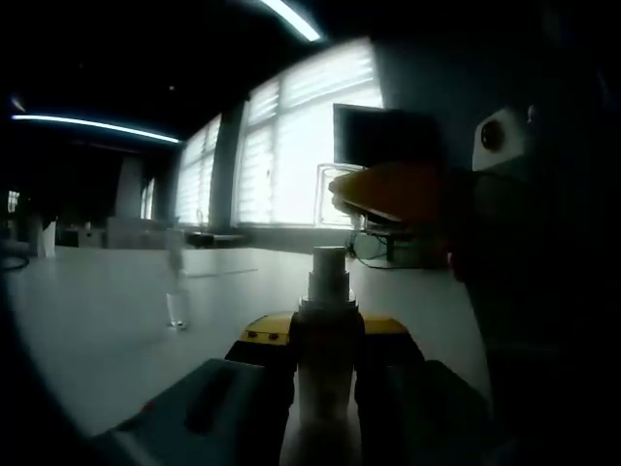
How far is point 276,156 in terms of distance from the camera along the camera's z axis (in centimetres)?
190.9

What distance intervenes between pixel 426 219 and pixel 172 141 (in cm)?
443.2

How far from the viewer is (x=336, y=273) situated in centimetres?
9.3

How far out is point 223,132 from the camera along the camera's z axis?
250.6cm

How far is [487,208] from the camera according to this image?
6.9 centimetres

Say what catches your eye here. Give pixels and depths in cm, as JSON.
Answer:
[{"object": "upright pump bottle", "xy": [329, 320], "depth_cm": 8.7}]

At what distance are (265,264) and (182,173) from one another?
3.67 metres

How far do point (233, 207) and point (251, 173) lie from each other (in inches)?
17.47

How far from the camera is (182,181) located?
10.642ft

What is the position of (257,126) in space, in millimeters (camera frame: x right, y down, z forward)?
(-675, -1124, 2132)

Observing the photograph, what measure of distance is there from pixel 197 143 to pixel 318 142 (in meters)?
2.68

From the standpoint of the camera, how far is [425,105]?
1.06m

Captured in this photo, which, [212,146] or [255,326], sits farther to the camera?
[212,146]

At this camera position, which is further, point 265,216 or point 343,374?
point 265,216

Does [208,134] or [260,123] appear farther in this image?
[208,134]

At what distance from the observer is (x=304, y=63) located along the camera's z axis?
1.83 meters

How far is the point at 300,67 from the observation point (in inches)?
72.91

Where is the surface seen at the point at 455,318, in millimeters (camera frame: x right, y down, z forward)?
(193, 131, 216)
